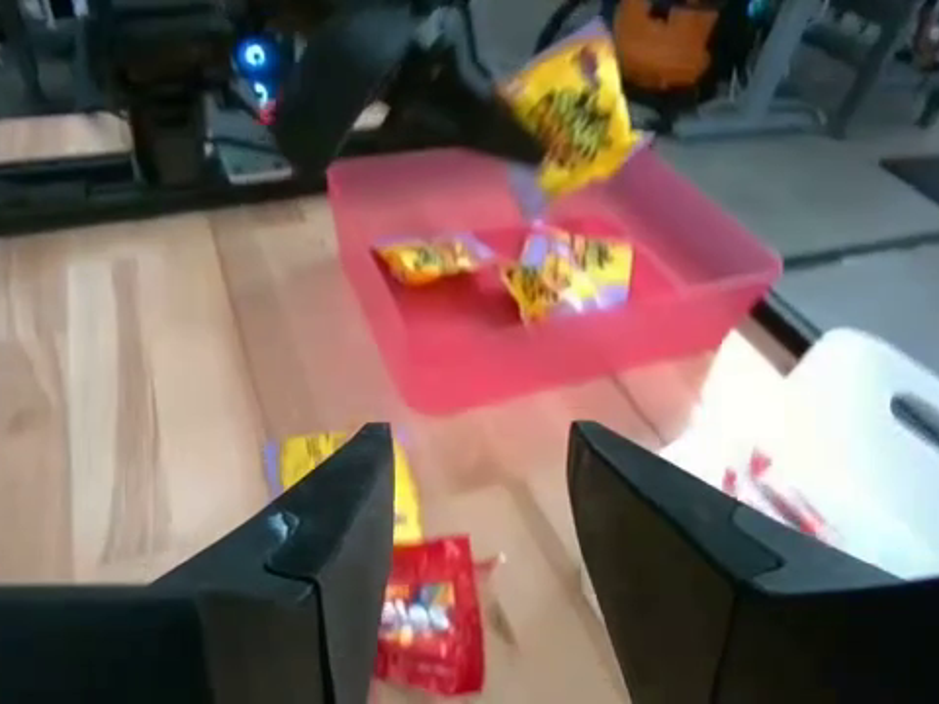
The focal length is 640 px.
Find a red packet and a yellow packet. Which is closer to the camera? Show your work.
Red packet: at (429, 658), depth ~ 25.5 cm
Yellow packet: at (564, 94), depth ~ 28.7 cm
Depths: 25.5 < 28.7
Closer: red packet
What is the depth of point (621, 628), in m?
0.09
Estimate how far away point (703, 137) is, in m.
2.68
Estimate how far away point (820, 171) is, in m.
2.57
